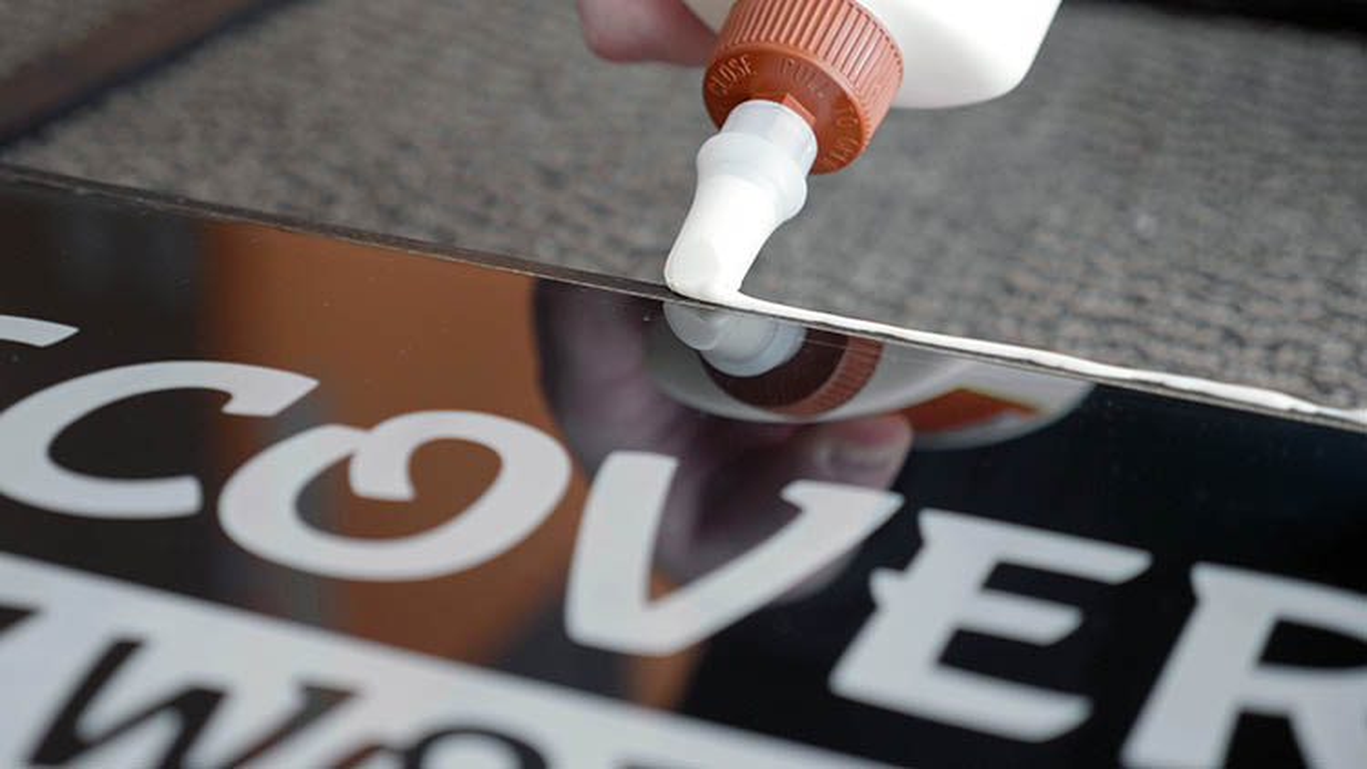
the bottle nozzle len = 29 millimeters
